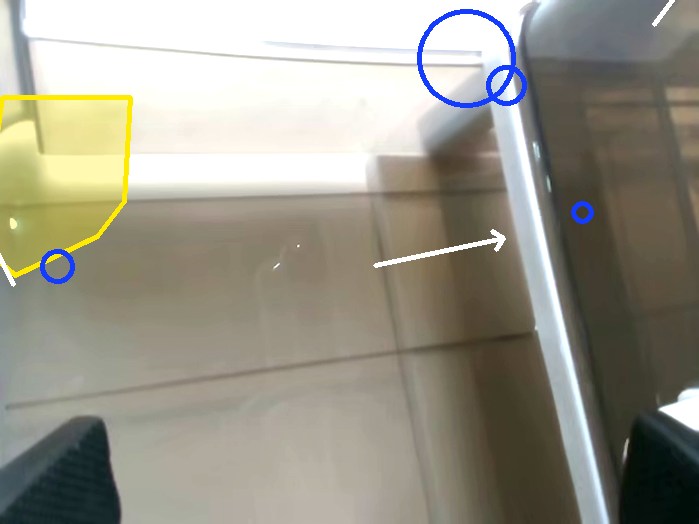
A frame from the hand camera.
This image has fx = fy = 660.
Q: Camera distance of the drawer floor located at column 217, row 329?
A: 24.8 cm
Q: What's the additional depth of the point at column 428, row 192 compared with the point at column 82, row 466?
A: 18.7 cm
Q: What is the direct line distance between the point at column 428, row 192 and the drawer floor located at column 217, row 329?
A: 10.8 cm
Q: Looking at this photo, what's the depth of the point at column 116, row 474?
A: 22.8 cm
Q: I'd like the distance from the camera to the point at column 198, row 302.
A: 24.6 cm
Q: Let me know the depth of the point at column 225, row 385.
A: 24.6 cm
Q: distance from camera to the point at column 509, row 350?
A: 29.4 cm
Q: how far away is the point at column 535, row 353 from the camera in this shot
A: 29.9 cm
